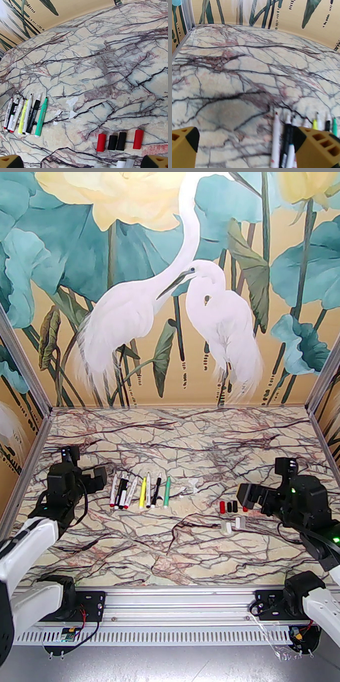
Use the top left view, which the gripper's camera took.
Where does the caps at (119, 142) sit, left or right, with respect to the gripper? Right, I think.
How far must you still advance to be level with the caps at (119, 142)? The caps at (119, 142) is 11.7 cm ahead.
